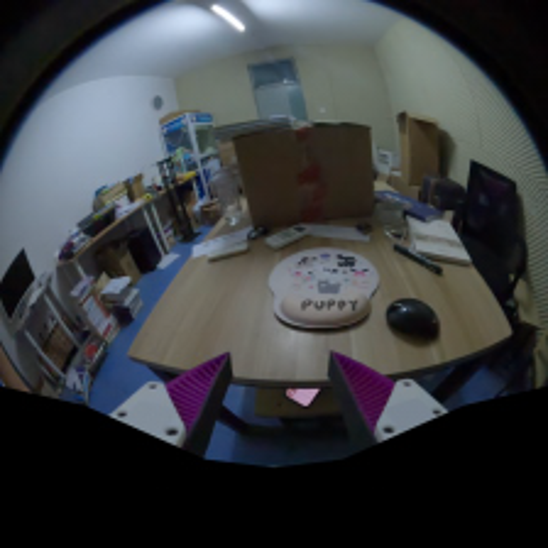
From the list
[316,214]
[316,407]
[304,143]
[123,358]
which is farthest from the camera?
[123,358]

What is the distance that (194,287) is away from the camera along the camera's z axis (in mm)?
493

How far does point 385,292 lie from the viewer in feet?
1.22

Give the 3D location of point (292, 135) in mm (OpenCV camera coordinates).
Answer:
(50, -388, 512)

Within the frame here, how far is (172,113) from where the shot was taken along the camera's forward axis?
2.49m

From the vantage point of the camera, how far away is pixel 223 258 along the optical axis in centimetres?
58.4

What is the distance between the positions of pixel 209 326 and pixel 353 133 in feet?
2.08

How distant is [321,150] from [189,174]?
281.2cm

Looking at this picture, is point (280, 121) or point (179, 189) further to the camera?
point (179, 189)

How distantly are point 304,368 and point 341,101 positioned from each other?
12.988 ft

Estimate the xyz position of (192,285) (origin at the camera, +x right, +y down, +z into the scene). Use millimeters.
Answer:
(-204, 29, 505)

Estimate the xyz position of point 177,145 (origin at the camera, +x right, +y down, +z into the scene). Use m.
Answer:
(-1.628, -2.145, 2.838)

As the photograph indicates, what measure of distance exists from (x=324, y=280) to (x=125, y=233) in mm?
2539

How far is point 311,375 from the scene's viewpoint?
0.881 ft

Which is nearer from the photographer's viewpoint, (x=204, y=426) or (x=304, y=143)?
(x=204, y=426)

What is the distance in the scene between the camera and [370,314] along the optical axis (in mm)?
337

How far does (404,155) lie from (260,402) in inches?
98.30

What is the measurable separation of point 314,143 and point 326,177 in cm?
11.2

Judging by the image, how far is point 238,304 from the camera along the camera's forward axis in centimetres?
41.9

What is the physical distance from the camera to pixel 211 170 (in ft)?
11.05

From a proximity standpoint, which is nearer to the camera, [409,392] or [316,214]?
[409,392]

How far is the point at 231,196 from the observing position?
72.2 centimetres

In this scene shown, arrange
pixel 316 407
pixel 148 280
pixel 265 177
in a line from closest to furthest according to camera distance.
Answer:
pixel 316 407 < pixel 265 177 < pixel 148 280
